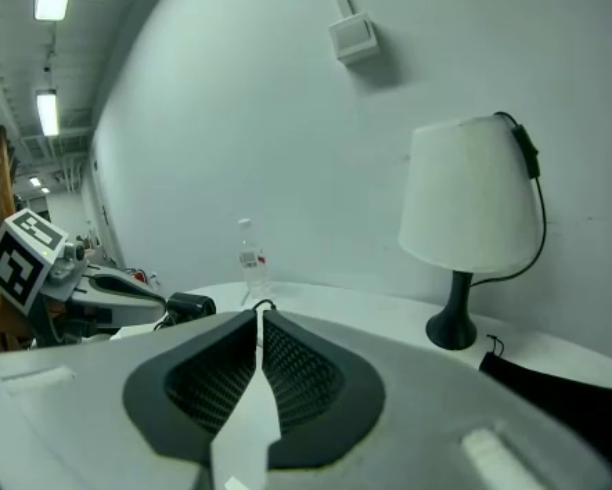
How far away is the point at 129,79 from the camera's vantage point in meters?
0.78

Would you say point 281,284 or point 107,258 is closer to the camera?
point 281,284

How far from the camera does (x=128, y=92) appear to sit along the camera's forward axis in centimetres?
83.5

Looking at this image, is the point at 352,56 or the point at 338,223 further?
the point at 338,223

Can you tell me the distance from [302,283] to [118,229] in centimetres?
260.2

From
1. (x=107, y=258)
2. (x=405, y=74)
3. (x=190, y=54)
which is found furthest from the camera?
(x=107, y=258)

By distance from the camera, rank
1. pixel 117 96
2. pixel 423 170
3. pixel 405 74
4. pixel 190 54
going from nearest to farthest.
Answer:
pixel 423 170
pixel 405 74
pixel 190 54
pixel 117 96

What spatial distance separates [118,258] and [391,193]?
12.301ft

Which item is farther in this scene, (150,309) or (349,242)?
(349,242)

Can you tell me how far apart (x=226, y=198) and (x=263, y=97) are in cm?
36.2

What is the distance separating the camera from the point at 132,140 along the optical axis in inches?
38.48

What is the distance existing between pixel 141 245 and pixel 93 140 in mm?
2121

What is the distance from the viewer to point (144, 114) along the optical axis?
80.0 centimetres

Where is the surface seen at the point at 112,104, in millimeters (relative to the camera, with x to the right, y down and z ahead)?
(-1606, -1160, 1043)

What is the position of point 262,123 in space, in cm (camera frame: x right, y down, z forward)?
(-11.1, -32.9, 49.9)

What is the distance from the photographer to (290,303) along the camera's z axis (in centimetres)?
53.3

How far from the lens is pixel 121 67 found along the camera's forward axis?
802 millimetres

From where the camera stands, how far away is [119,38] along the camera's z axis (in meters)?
0.71

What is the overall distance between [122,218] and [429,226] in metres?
2.46

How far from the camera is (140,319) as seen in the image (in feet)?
0.59

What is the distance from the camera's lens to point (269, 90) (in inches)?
17.68

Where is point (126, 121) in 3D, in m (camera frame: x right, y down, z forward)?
(-1.228, -0.840, 0.954)

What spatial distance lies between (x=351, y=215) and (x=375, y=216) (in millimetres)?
57
